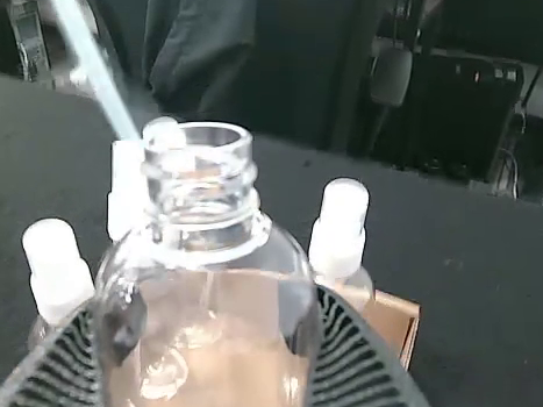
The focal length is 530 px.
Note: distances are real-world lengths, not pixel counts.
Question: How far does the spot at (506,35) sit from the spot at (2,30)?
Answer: They're about 1545 mm apart.

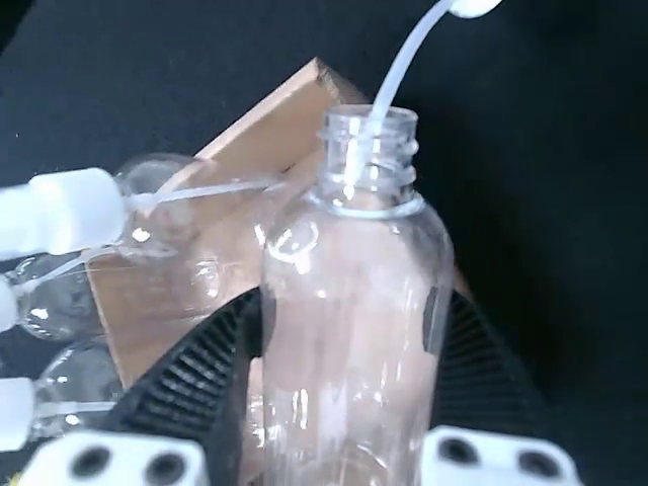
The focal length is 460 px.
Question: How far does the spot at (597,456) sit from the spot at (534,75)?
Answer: They're about 148 mm apart.

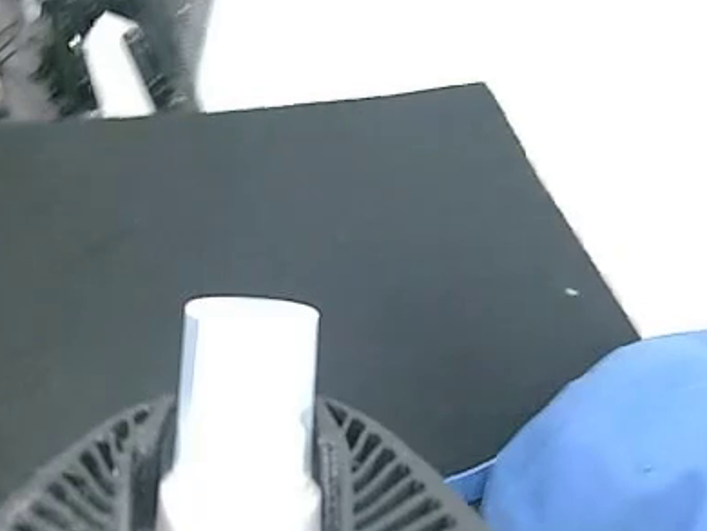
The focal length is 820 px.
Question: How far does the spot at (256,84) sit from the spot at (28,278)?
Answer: They're about 703 mm apart.

